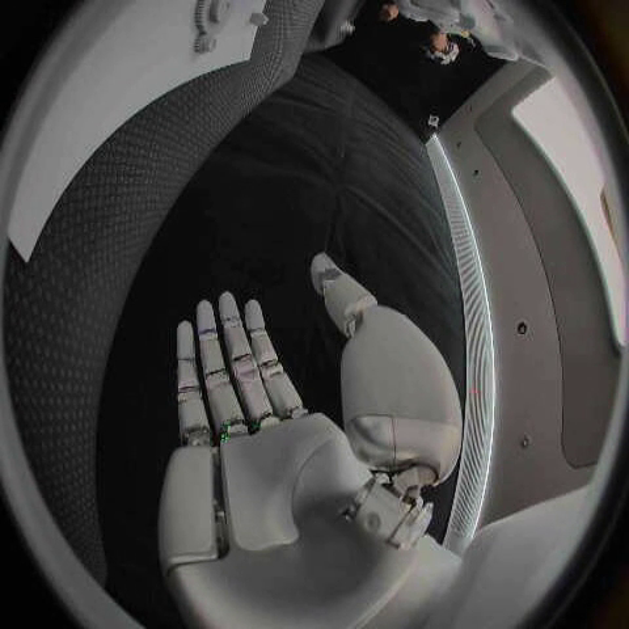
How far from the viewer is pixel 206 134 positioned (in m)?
0.206

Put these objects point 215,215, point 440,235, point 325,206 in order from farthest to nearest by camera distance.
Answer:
point 440,235
point 325,206
point 215,215

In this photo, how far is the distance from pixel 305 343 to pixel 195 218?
0.582m

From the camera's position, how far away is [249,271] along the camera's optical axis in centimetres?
61.6

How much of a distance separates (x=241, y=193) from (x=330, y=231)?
16.48 inches

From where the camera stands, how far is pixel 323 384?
63.5 cm

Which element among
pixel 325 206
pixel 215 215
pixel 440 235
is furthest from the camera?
pixel 440 235

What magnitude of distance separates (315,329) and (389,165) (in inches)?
47.99

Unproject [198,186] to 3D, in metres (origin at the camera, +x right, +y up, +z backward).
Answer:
(-0.466, 0.432, -0.585)

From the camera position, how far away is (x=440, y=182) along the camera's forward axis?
1.454 meters

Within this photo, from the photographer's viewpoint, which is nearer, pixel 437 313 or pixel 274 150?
pixel 274 150

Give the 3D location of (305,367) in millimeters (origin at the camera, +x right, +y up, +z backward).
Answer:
(-13, -152, -630)

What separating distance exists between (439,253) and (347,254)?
0.930 metres

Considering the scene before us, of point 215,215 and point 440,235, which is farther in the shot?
point 440,235

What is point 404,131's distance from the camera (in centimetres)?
143.1

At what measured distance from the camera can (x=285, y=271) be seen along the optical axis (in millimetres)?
666

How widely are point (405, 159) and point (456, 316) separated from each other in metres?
1.194

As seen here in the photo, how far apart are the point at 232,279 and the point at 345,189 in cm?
70.5

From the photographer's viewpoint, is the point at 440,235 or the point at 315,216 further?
the point at 440,235

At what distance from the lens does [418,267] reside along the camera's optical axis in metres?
0.987

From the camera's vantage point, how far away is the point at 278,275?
0.653 m

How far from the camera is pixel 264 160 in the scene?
28.39 inches

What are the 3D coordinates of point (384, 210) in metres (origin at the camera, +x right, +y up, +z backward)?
(0.458, 0.512, -0.957)
